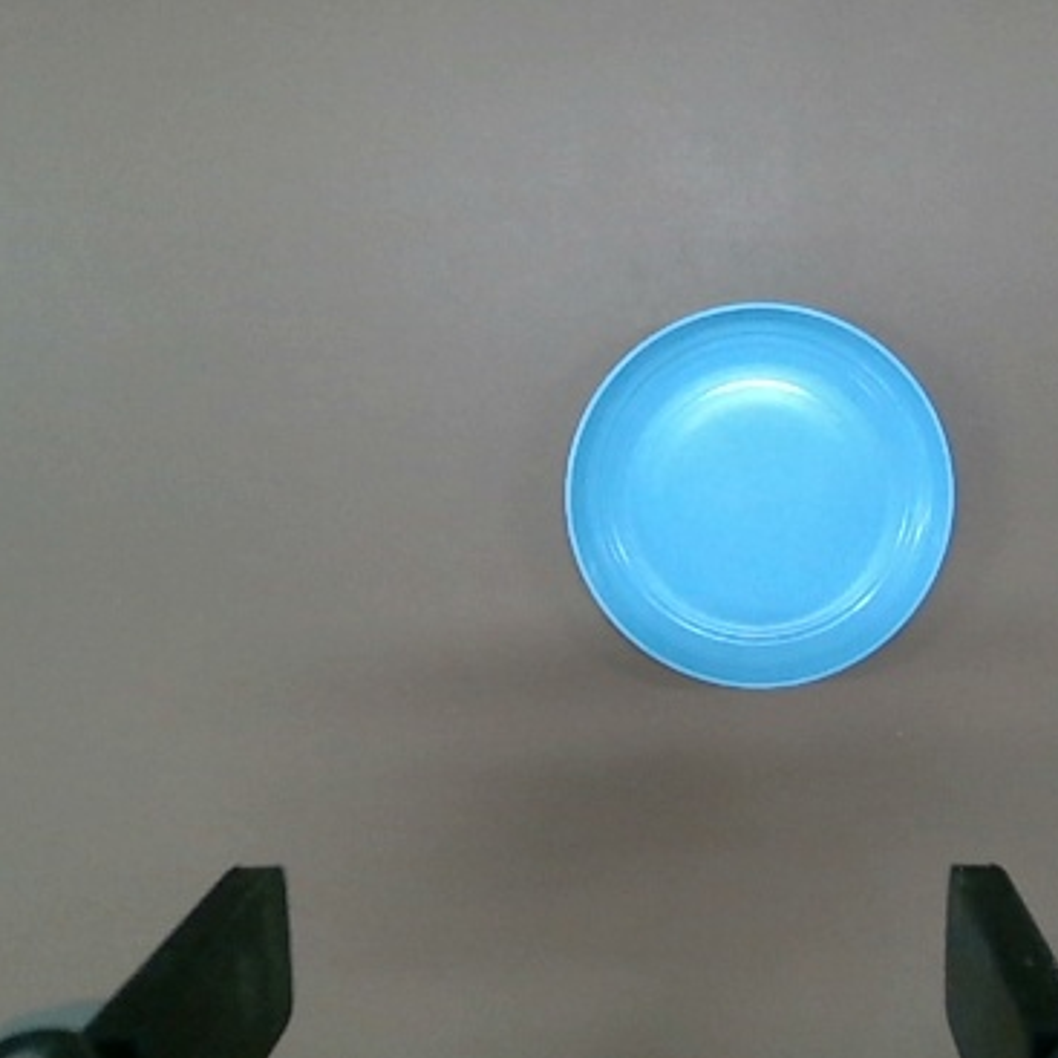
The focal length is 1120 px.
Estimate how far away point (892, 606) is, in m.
0.57
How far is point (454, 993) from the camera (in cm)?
61.7
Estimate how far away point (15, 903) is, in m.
0.61
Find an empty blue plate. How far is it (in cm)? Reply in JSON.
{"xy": [762, 494], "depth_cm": 58.7}
